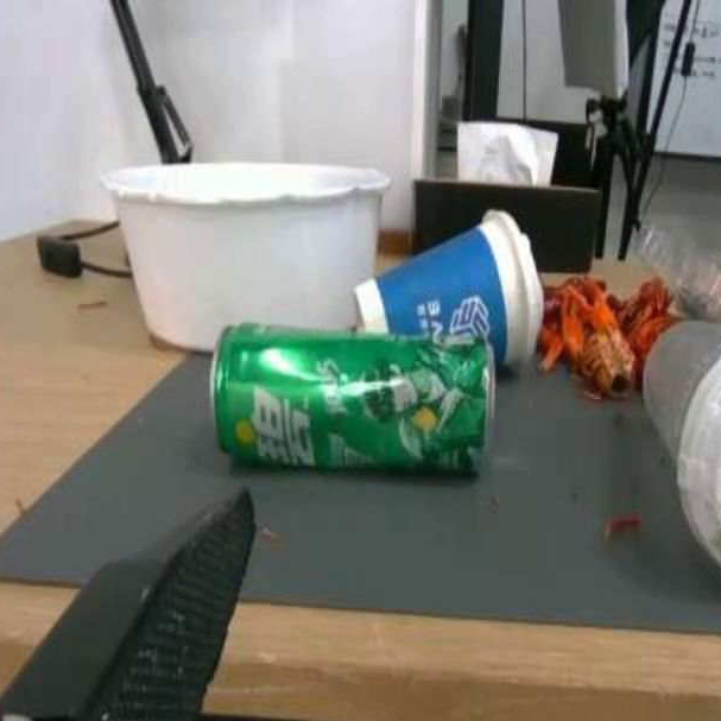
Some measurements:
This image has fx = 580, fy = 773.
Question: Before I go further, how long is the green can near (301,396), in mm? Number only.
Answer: 141

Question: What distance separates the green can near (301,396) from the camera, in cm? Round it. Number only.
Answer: 29

